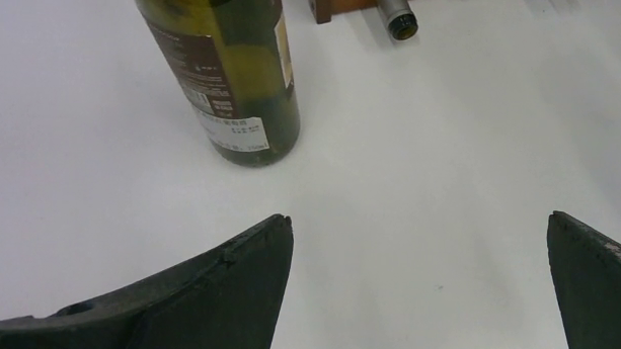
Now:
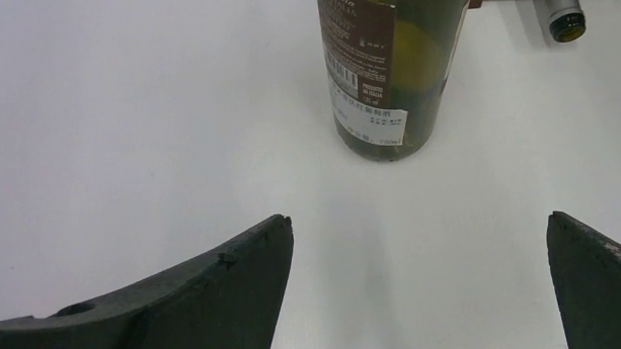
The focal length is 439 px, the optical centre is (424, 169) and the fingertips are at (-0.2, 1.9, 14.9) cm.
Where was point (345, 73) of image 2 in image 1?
[196, 95]
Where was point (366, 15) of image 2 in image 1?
[191, 46]
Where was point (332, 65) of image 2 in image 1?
[185, 91]
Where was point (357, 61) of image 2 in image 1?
[200, 83]
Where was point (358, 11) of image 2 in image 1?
[184, 44]
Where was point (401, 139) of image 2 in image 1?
[266, 142]
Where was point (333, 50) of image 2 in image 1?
[180, 78]
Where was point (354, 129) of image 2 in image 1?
[223, 142]
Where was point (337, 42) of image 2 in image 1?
[180, 71]
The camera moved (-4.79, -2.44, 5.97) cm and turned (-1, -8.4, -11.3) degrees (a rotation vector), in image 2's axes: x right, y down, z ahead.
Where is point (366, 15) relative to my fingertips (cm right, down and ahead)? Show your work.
In image 1: (191, 46)
Lens distortion: small
With the camera's turn undone = (191, 46) rotated by (1, 8.4, 11.3) degrees = (294, 10)
Shift in x = 294 - 366 = -72 px
Pixels from centre = 294 - 424 = -130 px
Depth = (focal length * move right - pixels from centre * move ahead) / shift = (439 * (-4.79) - (-130) * 5.97) / (-72) = (-2102.81 - (-776.1)) / (-72) = -1326.71 / (-72) = 18.4 cm
Right of the camera = (x - centre x) * depth / focal length = (366 - 424) * 18.4 / 439 = -2.4 cm
Down from the camera = (y - centre y) * depth / focal length = (15 - 169) * 18.4 / 439 = -6.5 cm
Offset = (right, down, depth) - fingertips = (-2.4, -6.5, 18.4) - (-0.2, 1.9, 14.9) = (-2.2, -8.4, 3.5) cm
Between the fingers? no
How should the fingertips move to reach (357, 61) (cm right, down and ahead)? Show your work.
In image 1: (200, 83)
Lens distortion: small
With the camera's turn undone = (200, 83) rotated by (1, 8.4, 11.3) degrees = (295, 46)
Shift in x = 295 - 357 = -62 px
Pixels from centre = 295 - 424 = -129 px
Depth = (focal length * move right - pixels from centre * move ahead) / shift = (439 * (-4.79) - (-129) * 5.97) / (-62) = (-2102.81 - (-770.13)) / (-62) = -1332.68 / (-62) = 21.5 cm
Right of the camera = (x - centre x) * depth / focal length = (357 - 424) * 21.5 / 439 = -3.3 cm
Down from the camera = (y - centre y) * depth / focal length = (61 - 169) * 21.5 / 439 = -5.3 cm
Offset = (right, down, depth) - fingertips = (-3.3, -5.3, 21.5) - (-0.2, 1.9, 14.9) = (-3.1, -7.2, 6.6) cm
Between the fingers? no
